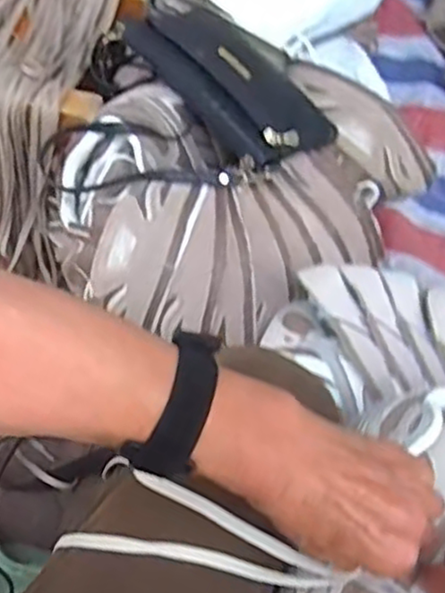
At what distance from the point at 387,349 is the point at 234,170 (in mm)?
230

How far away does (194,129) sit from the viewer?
709 mm

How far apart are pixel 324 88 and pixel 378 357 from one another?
326mm

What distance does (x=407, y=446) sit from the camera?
414 millimetres

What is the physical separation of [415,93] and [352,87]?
48.1 cm

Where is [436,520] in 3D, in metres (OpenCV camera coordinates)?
(0.126, 0.134, 0.406)

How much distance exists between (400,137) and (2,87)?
433mm

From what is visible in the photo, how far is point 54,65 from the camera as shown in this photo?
76.2 centimetres

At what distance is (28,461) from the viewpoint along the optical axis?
83.7cm

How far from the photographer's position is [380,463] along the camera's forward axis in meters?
0.366

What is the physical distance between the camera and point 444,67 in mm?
1195

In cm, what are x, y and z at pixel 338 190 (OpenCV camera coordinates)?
(11.7, -10.4, 72.8)

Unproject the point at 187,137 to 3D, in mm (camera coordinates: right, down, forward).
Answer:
(-35, -153, 696)

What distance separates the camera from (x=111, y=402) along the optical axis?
0.980 feet

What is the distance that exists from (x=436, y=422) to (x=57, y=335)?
247 millimetres

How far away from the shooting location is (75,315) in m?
0.292

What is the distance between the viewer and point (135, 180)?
0.659 m
